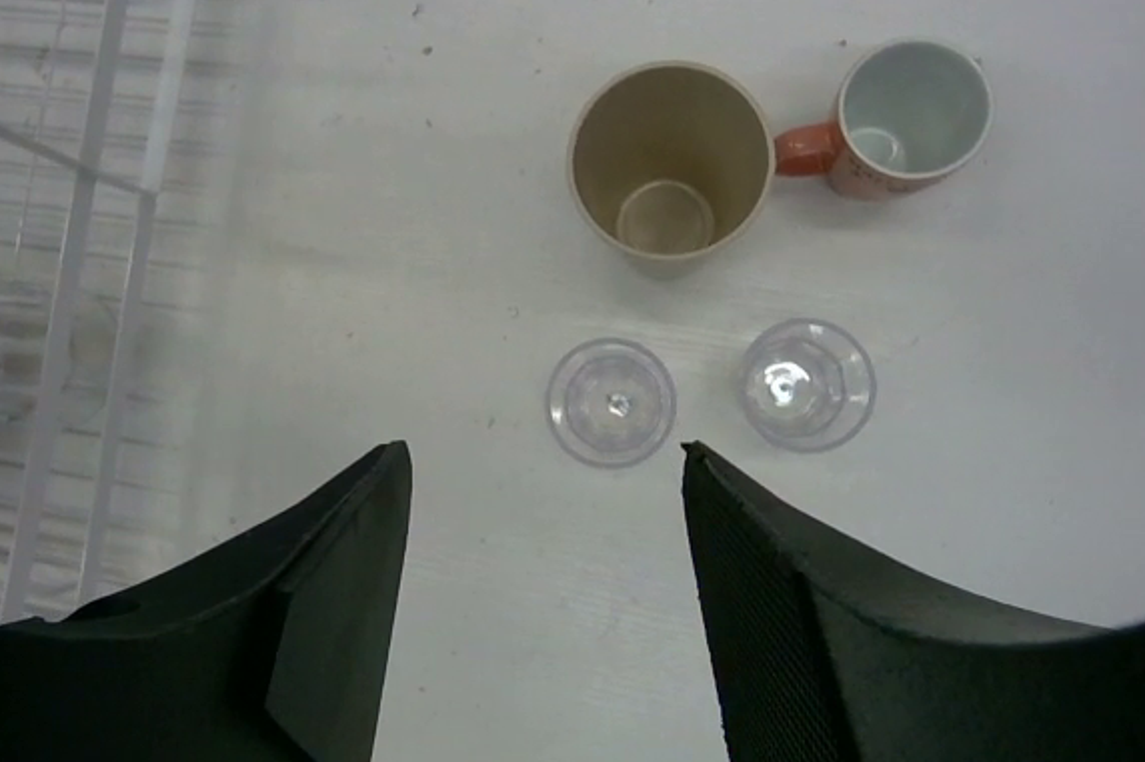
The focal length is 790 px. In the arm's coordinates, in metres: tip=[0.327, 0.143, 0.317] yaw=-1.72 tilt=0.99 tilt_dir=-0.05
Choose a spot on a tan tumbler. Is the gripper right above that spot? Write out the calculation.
Tan tumbler: at (673, 161)
Where the gripper would land: (622, 434)
Offset right in the picture: about 0.029 m
Offset up in the picture: about 0.148 m
Picture right, in the arm's axes = (cos(yaw), sin(yaw)) = (cos(-1.72), sin(-1.72)) = (-0.149, -0.989)
Picture up, in the arm's axes = (-sin(yaw), cos(yaw)) = (0.989, -0.149)
Move = offset right * picture right + offset up * picture up = 0.029 * (-0.149, -0.989) + 0.148 * (0.989, -0.149) = (0.142, -0.051) m
Goal = tip + move = (0.327, 0.143) + (0.142, -0.051) = (0.469, 0.092) m
Length of the move = sqrt(0.142^2 + (-0.051)^2) = 0.151 m
Lined up (within 0.02 m)? 0.151 >= 0.02, so no
